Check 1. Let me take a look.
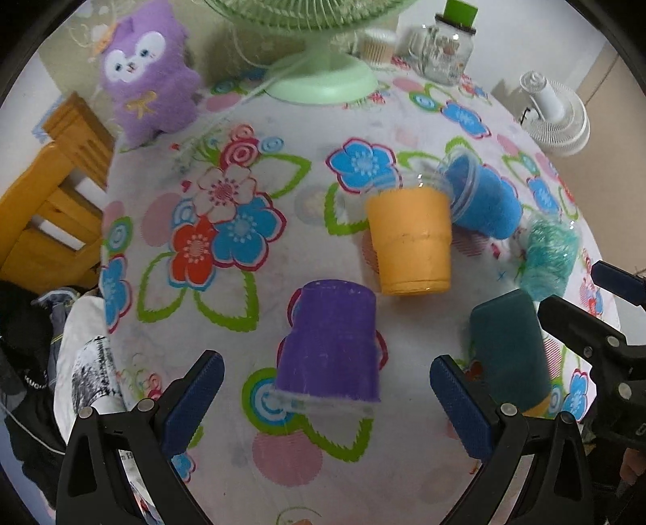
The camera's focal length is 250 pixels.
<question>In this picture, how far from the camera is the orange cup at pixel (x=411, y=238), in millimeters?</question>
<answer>155 mm</answer>
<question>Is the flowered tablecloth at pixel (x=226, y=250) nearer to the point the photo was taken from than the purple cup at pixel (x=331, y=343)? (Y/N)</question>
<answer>N</answer>
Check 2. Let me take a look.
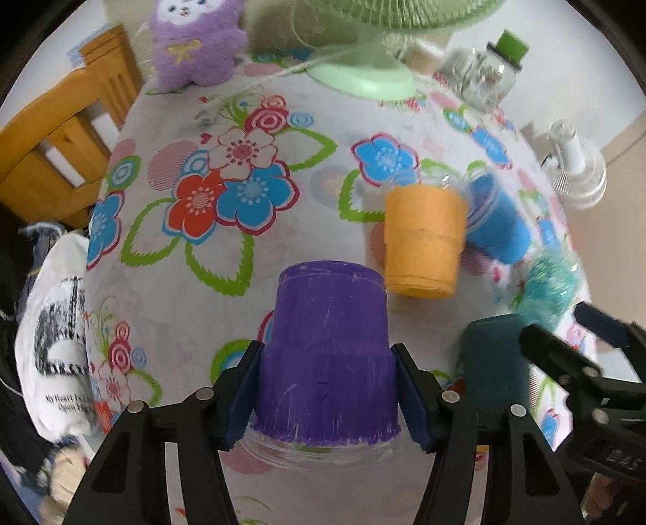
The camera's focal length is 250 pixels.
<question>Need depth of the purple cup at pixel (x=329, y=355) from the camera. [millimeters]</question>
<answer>85 mm</answer>
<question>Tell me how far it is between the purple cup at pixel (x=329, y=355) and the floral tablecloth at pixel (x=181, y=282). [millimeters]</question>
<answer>146 mm</answer>
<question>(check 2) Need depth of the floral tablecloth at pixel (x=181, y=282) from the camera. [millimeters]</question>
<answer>172 mm</answer>
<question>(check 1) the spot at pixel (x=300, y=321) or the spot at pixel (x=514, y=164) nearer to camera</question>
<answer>the spot at pixel (x=300, y=321)</answer>
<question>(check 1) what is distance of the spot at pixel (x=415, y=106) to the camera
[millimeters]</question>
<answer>277 mm</answer>
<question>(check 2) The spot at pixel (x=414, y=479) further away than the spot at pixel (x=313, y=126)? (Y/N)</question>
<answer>N</answer>
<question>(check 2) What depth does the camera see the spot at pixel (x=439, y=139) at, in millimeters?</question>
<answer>259 mm</answer>
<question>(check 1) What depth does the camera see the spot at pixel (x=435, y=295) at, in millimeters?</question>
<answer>203 mm</answer>
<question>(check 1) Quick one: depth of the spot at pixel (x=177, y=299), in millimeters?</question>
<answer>197 mm</answer>
